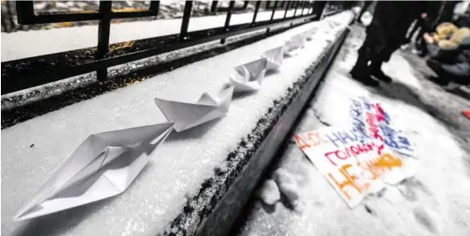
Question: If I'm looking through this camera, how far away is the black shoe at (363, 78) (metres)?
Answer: Approximately 2.28m.

